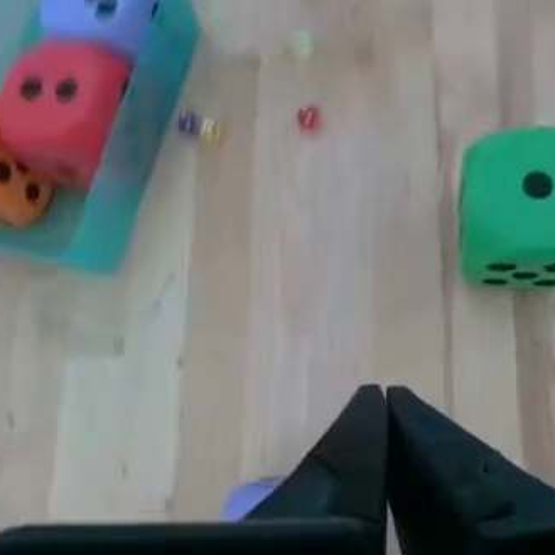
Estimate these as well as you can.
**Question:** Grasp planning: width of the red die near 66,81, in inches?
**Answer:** 3.0 in.

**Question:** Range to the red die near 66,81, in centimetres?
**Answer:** 36.4 cm.

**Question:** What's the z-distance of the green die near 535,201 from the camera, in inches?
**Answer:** 12.0 in.

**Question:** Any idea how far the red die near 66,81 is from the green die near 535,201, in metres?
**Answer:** 0.312 m.

